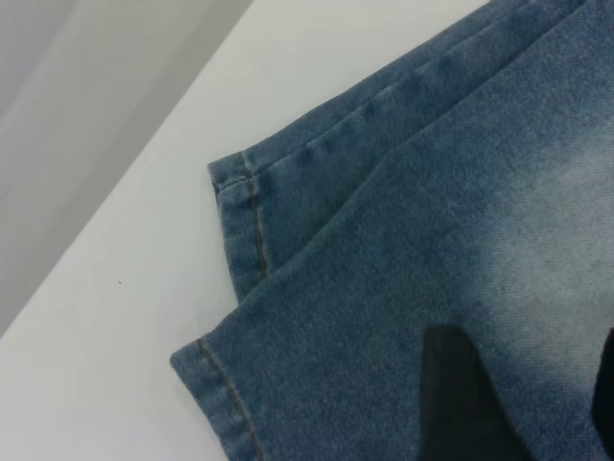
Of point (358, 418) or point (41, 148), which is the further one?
point (41, 148)

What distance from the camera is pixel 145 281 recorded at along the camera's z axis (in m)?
0.28

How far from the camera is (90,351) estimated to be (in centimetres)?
27.8

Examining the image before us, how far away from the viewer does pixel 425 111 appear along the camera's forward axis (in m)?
0.25

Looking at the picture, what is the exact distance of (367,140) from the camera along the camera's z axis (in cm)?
25.1

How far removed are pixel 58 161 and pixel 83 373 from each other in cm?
11.0

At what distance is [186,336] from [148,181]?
7.9 centimetres

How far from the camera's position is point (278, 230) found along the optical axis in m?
0.26

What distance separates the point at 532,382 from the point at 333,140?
0.12m

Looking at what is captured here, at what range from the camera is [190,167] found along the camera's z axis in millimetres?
280

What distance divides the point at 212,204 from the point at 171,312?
0.05m

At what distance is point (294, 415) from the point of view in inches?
9.03

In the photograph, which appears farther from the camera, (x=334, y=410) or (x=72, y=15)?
(x=72, y=15)

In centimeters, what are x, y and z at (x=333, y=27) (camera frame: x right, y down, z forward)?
(0.9, -9.7, 27.2)

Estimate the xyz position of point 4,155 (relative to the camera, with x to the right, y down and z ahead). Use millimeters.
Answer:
(-164, -44, 315)

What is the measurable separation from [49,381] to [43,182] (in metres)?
0.10

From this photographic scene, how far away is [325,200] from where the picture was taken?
251 millimetres

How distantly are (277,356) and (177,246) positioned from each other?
76 mm

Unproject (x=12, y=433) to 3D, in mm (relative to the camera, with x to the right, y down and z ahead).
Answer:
(-144, 93, 283)

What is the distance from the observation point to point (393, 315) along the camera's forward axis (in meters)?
0.23
